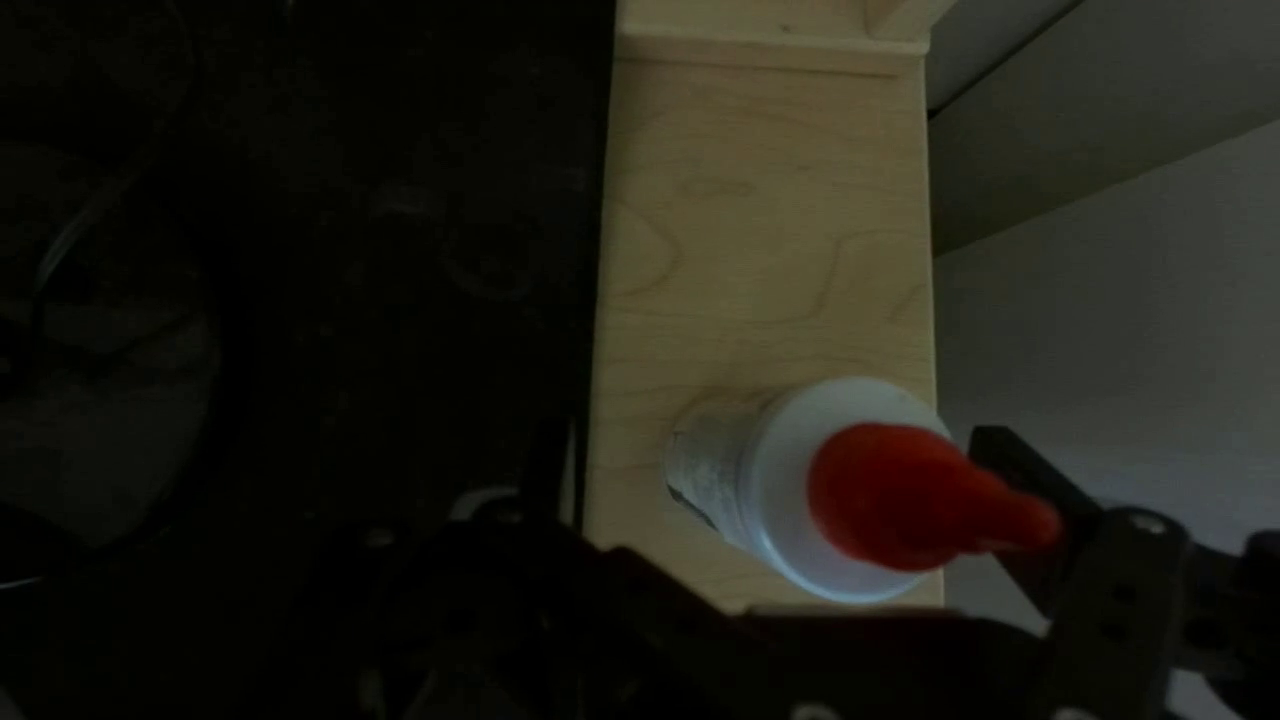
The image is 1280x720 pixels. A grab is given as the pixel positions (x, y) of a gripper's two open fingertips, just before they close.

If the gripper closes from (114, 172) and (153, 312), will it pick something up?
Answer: No

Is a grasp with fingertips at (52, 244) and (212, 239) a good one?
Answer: Yes

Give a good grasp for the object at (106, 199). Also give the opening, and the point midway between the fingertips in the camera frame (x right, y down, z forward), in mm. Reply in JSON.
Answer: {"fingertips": [[46, 201], [238, 244]], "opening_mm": 45, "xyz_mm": [-124, -35, 184]}

